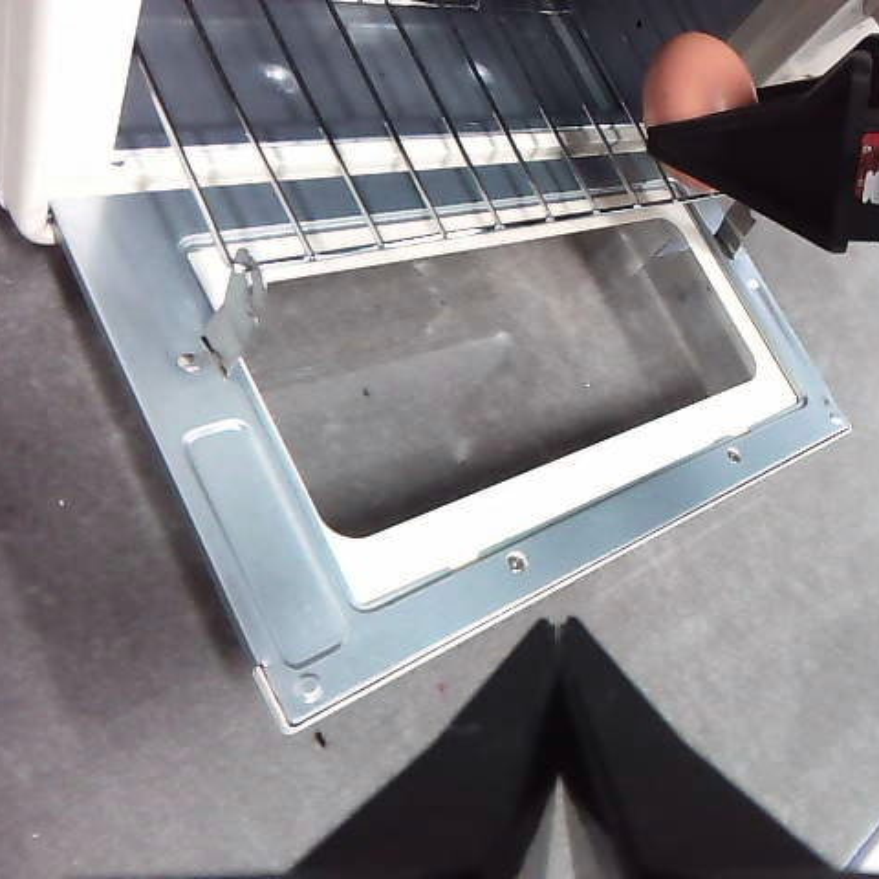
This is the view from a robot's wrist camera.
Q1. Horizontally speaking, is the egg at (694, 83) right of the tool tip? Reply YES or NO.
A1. YES

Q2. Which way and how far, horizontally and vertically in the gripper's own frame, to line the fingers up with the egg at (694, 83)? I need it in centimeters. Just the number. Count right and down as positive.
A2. (5.2, -8.8)

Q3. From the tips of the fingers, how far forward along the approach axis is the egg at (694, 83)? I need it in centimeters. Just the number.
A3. 25.2

